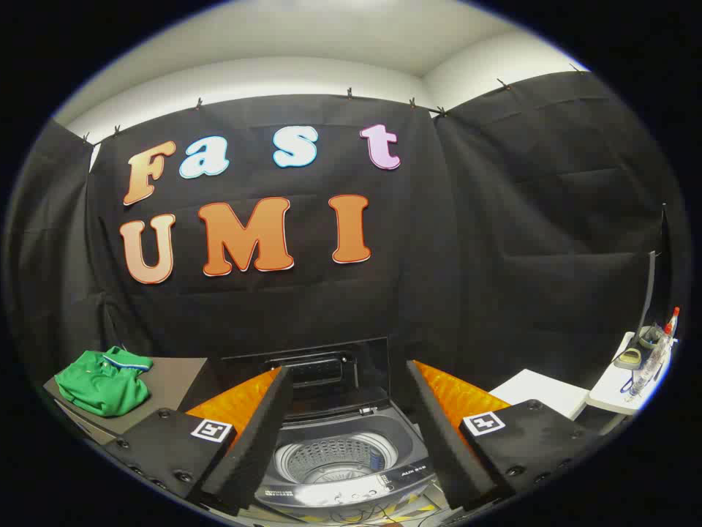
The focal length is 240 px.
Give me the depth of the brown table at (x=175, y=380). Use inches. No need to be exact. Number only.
12
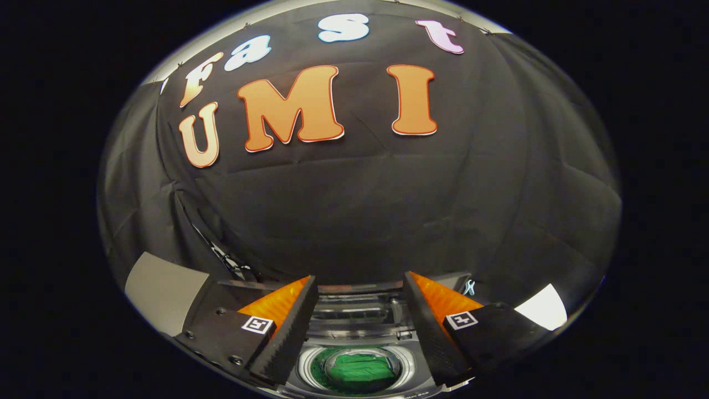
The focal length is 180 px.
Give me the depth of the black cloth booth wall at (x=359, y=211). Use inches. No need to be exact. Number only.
28
